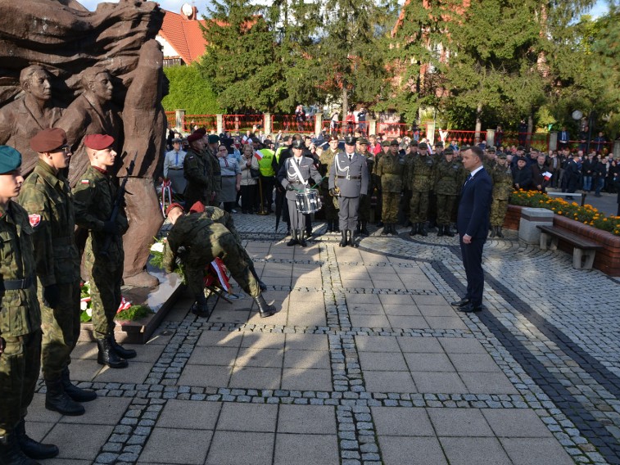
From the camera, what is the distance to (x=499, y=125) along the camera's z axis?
3074 cm

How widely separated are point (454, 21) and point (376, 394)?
27347mm

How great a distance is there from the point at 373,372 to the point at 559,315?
306 centimetres

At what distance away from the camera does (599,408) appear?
4.63m

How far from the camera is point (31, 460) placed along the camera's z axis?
3.50 metres

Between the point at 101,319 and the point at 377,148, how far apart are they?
12468mm

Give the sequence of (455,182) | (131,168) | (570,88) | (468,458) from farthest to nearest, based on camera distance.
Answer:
(570,88)
(455,182)
(131,168)
(468,458)

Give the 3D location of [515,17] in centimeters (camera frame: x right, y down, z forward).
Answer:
(993, -1039, 2758)

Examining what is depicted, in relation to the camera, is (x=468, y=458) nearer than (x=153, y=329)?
Yes

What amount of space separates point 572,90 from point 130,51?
26773mm

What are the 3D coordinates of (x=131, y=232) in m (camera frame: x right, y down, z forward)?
(-2.14, 0.00, 6.77)

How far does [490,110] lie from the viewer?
29.6 meters

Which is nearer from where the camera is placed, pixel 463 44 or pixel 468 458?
pixel 468 458

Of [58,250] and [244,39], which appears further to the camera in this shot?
[244,39]

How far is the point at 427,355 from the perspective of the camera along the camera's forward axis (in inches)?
218

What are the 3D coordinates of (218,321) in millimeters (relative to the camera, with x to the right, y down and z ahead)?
(-1016, 984, 6277)

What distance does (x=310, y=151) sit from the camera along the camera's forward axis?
497 inches

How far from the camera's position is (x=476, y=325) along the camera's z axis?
6449 millimetres

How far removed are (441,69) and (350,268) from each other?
22.7 metres

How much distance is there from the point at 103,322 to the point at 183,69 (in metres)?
31.9

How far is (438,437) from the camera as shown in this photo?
407 centimetres

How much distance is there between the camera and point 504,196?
11494 mm

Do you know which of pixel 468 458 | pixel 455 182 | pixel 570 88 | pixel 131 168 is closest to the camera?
pixel 468 458
